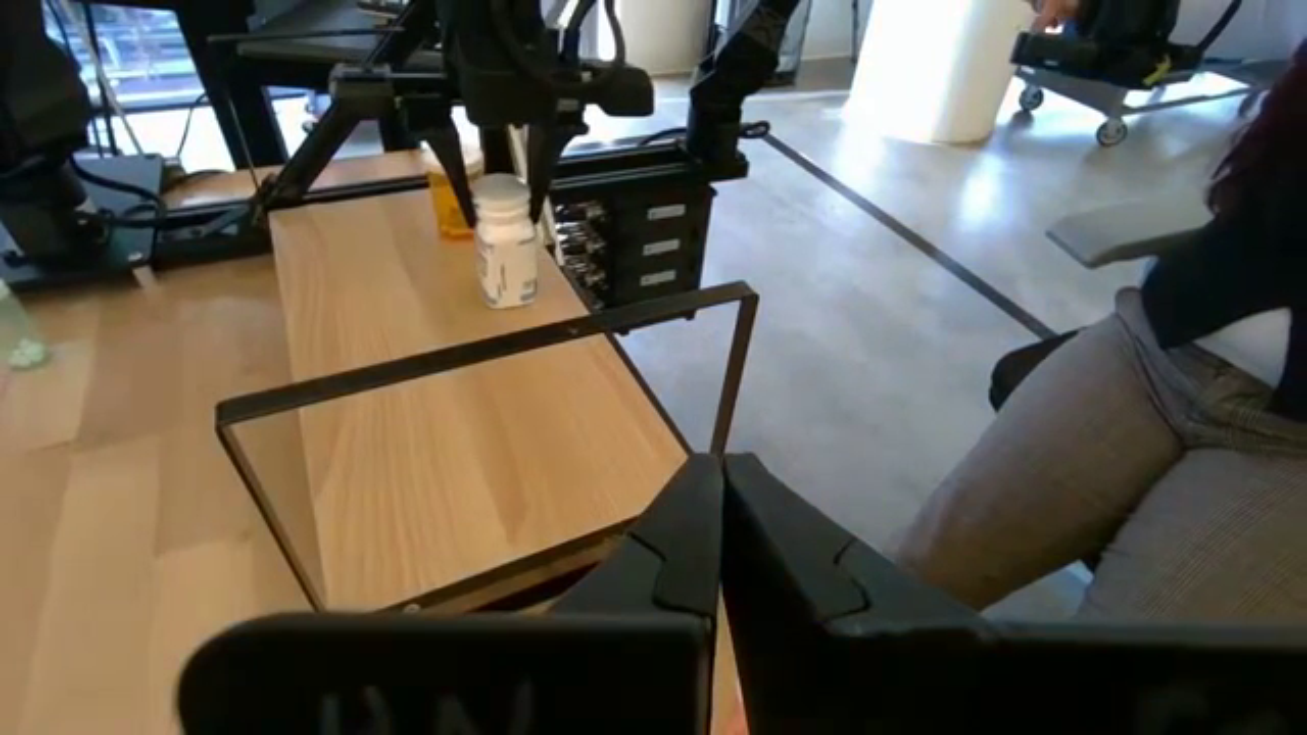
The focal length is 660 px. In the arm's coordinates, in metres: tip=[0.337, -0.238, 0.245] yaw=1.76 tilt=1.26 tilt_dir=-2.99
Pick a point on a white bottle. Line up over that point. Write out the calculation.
White bottle: at (501, 194)
Going straight down, the gripper lands: below the image
Offset right in the image ≈ -0.104 m
Offset up in the image ≈ 0.335 m
Image right, in the arm's axes = (cos(yaw), sin(yaw)) = (cos(1.76), sin(1.76)) = (-0.188, 0.982)
Image up, in the arm's axes = (-sin(yaw), cos(yaw)) = (-0.982, -0.188)
Move = offset right * image right + offset up * image up = -0.104 * (-0.188, 0.982) + 0.335 * (-0.982, -0.188) = (-0.309, -0.165) m
New position = tip + move = (0.337, -0.238) + (-0.309, -0.165) = (0.028, -0.403) m
Distance to move = sqrt((-0.309)^2 + (-0.165)^2) = 0.350 m
Lined up to begin with (within 0.02 m)? 0.350 >= 0.02, so no
